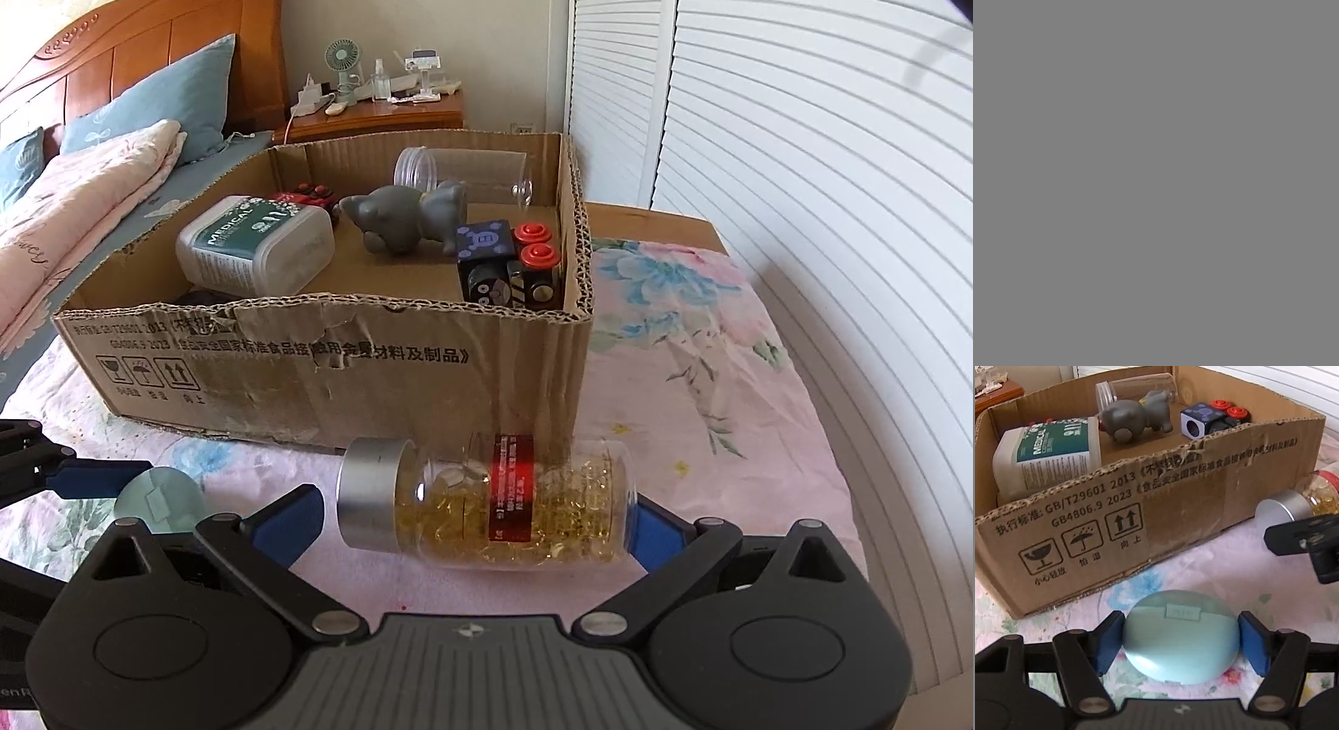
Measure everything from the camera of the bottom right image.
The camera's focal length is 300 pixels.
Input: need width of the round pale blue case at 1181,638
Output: roughly 0.055 metres
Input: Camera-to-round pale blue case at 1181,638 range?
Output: I'd say 0.130 metres.
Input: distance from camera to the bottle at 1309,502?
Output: Estimated at 0.175 metres.
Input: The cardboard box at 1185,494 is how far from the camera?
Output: Somewhere near 0.167 metres.
